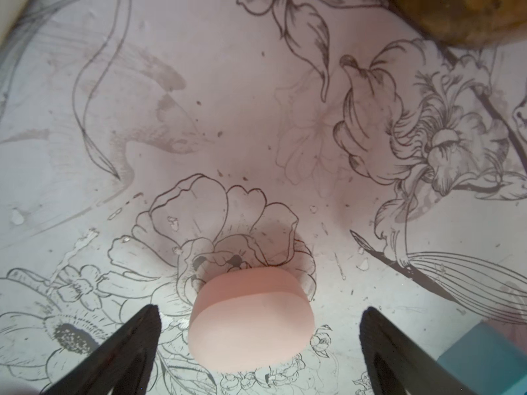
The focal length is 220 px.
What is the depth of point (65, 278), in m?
0.11
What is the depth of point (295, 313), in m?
0.10
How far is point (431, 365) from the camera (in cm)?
6.4
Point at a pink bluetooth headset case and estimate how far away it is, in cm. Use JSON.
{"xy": [252, 317], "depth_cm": 9.8}
